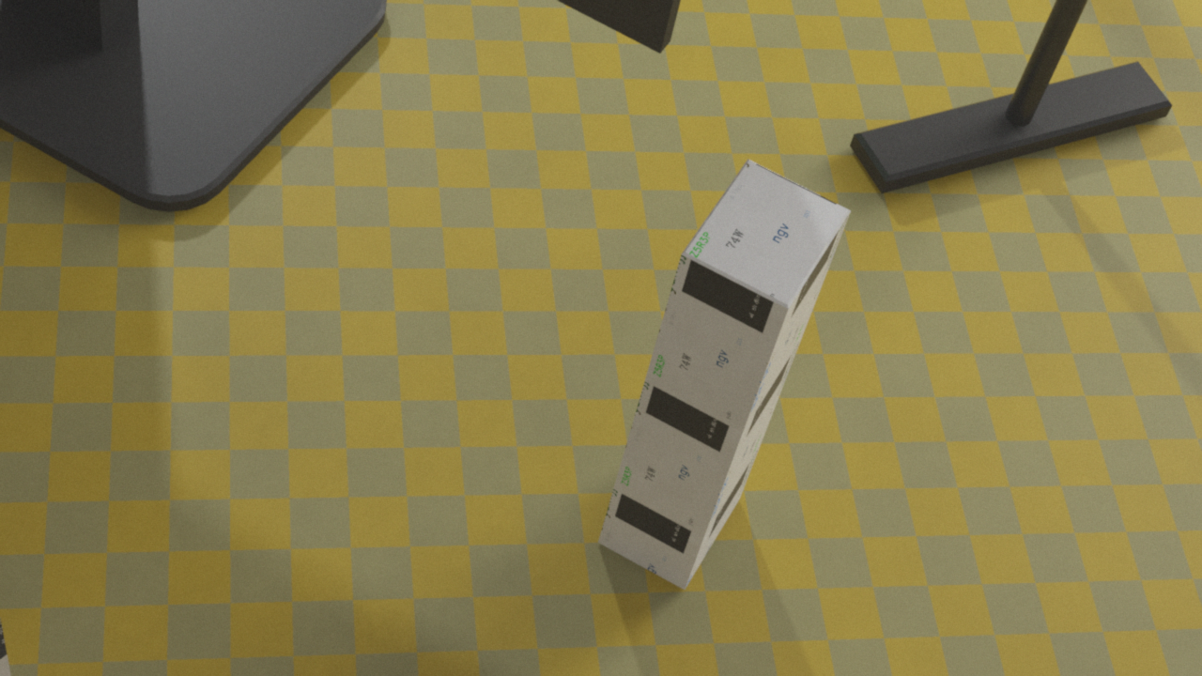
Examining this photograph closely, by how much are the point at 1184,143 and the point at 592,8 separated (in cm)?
35.2

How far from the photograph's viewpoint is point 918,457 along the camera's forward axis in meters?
0.819

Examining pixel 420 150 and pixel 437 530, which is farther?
pixel 420 150

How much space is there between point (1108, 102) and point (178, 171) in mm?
429

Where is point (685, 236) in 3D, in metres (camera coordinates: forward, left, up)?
(0.871, -0.037, 0.044)

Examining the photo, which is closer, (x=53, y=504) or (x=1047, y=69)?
(x=53, y=504)

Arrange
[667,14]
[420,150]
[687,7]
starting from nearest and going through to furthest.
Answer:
1. [667,14]
2. [420,150]
3. [687,7]

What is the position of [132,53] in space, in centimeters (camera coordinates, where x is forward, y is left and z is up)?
(87.3, 20.3, 12.4)

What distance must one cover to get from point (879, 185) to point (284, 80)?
26.7 cm

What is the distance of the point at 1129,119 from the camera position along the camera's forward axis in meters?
0.945

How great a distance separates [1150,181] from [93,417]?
489mm

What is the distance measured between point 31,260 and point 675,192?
0.902 ft

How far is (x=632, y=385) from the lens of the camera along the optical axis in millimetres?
819

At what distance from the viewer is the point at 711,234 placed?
63.7cm

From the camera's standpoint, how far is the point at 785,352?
68.1 cm

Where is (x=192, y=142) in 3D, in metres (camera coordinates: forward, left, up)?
(0.848, 0.172, 0.083)

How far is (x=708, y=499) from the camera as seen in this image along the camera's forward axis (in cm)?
71.6

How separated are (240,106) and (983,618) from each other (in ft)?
1.237

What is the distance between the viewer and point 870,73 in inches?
37.32

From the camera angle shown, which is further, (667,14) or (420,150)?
(420,150)

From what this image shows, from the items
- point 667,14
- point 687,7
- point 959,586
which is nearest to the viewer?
point 667,14

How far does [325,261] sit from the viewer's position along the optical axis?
0.834m

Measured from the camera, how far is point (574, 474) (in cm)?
78.9
